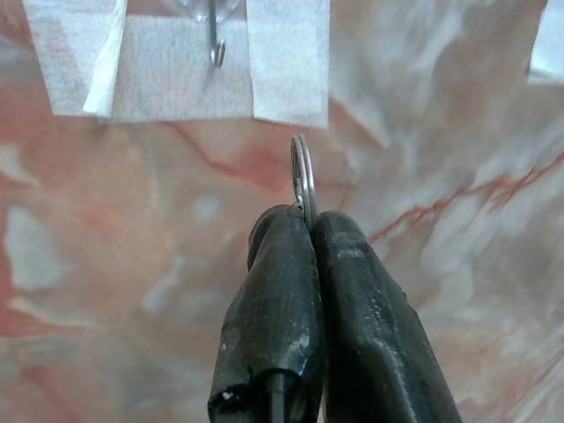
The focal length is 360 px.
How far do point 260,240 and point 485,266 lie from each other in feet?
0.742

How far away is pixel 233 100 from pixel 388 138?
0.257 feet

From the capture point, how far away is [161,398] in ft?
0.622

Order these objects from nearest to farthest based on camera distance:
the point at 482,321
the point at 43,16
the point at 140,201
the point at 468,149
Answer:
the point at 43,16 → the point at 140,201 → the point at 468,149 → the point at 482,321

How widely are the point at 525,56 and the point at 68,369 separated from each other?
0.268 meters

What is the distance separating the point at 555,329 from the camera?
0.337 meters

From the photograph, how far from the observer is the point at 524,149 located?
8.26 inches

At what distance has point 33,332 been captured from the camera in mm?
149

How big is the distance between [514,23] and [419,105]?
5.9 centimetres

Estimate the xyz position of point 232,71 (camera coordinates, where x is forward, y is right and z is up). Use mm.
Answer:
(134, -18, 49)

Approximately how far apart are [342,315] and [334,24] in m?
0.119

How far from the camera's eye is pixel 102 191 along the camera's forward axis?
0.135 m

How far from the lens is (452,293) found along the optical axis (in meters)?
0.246

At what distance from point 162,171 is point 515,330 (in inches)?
12.91

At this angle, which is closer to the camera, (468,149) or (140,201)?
(140,201)

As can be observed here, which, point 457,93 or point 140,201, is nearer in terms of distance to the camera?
point 140,201

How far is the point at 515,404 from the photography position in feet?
1.263

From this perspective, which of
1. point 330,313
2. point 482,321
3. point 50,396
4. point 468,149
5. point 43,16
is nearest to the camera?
point 330,313

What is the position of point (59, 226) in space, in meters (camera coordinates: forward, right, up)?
(0.135, -0.083, -0.010)

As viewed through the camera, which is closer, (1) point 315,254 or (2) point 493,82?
(1) point 315,254

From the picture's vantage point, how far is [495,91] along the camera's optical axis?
0.183 m

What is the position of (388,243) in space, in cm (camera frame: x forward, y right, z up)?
(20.2, 6.2, -2.4)

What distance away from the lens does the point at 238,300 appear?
0.207ft
